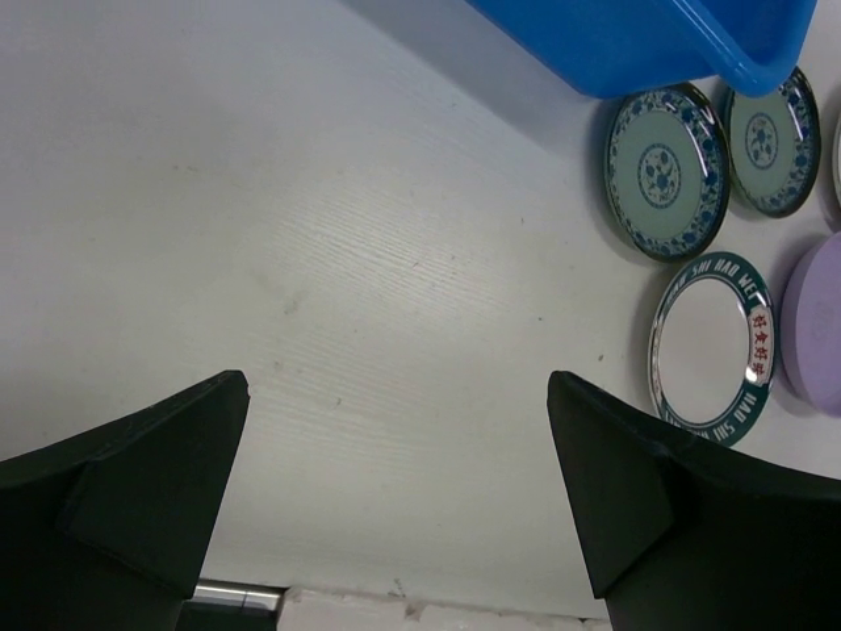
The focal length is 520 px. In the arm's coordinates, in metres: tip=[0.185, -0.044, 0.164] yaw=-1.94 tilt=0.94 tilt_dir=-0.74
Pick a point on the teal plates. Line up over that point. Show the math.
Teal plates: at (661, 171)
Spot straight below the gripper: (290, 342)
Offset right in the image: about 0.305 m
Offset up in the image: about 0.129 m
Image right, in the arm's axes = (cos(yaw), sin(yaw)) = (cos(-1.94), sin(-1.94)) = (-0.361, -0.933)
Image up, in the arm's axes = (-sin(yaw), cos(yaw)) = (0.933, -0.361)
Move = offset right * image right + offset up * image up = 0.305 * (-0.361, -0.933) + 0.129 * (0.933, -0.361) = (0.010, -0.331) m
Target = tip + move = (0.185, -0.044) + (0.010, -0.331) = (0.195, -0.375) m
Distance to move = sqrt(0.010^2 + (-0.331)^2) = 0.331 m
Lined up already (within 0.02 m)? 0.331 >= 0.02, so no
